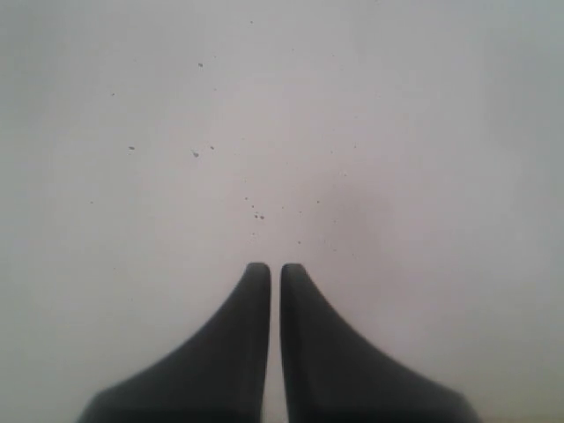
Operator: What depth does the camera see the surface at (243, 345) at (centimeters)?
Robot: Depth: 7.3 cm.
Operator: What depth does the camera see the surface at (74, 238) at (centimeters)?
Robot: Depth: 58.0 cm.
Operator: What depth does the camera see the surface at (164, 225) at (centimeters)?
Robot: Depth: 59.3 cm.
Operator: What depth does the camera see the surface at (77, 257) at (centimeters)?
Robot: Depth: 58.2 cm.
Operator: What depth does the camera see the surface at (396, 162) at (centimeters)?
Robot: Depth: 61.5 cm.
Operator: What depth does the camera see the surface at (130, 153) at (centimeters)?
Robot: Depth: 58.7 cm.
